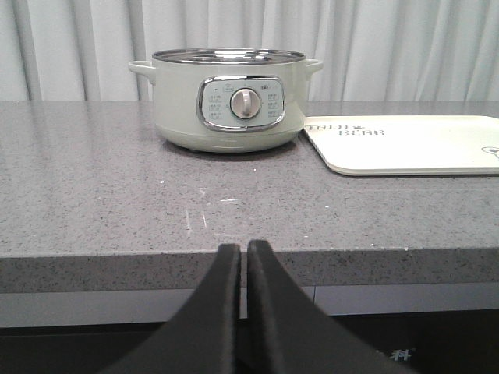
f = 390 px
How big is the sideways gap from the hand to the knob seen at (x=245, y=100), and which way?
It's 0.5 inches to the right.
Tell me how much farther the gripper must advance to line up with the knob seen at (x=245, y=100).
Roughly 15.6 inches ahead of the tips.
